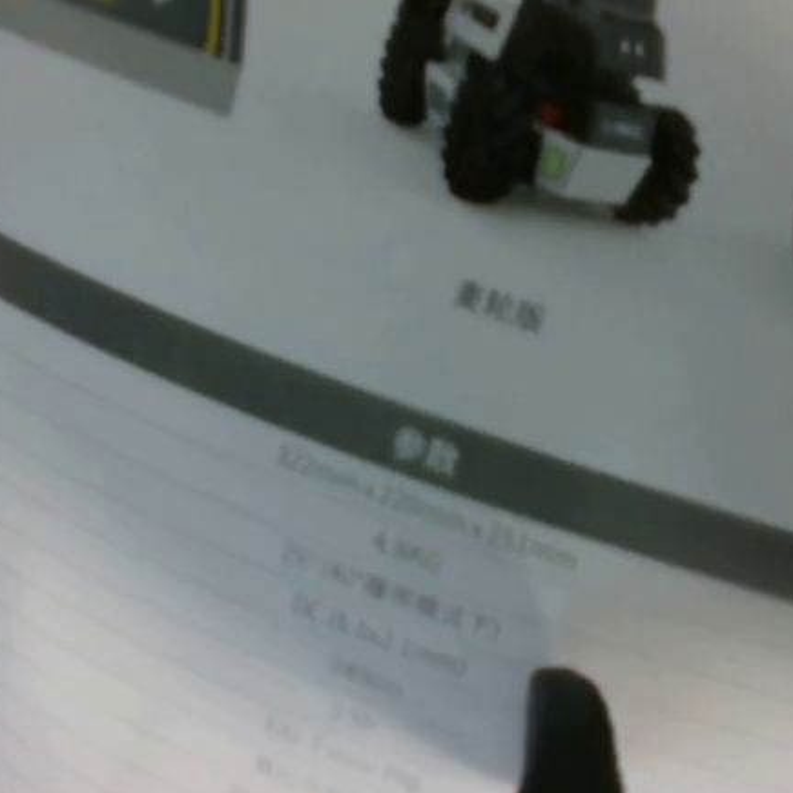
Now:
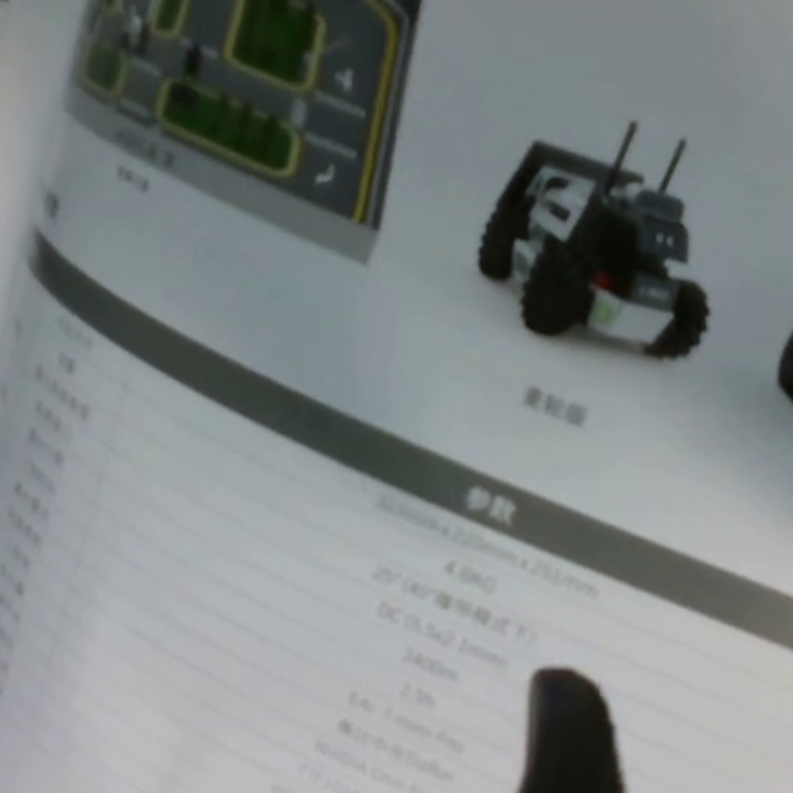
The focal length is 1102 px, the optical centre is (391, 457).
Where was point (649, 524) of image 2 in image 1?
[636, 457]
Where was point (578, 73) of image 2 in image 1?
out of view
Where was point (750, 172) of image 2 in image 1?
out of view
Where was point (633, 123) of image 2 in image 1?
out of view
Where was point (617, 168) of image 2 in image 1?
out of view
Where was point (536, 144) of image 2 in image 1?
out of view
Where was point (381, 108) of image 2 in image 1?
out of view
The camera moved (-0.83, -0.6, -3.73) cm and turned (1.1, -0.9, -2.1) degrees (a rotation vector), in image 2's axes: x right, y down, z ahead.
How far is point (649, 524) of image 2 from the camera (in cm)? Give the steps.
Same point in image 1: (636, 457)
Lens distortion: small
Corrected for the turn = (636, 457) rotated by (-1.1, 0.9, 2.1) degrees = (654, 488)
Shift in y = 488 - 524 = -36 px
Pixels from centre = 488 - 457 = 31 px
Depth = (focal length * move down - pixels from centre * move ahead) / shift = (1102 * (-0.6) - 31 * (-3.73)) / (-36) = (-661.2 - (-115.63)) / (-36) = -545.57 / (-36) = 15.2 cm
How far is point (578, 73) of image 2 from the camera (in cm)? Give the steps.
Same point in image 1: out of view, so can't triangulate
Depth: about 14.2 cm
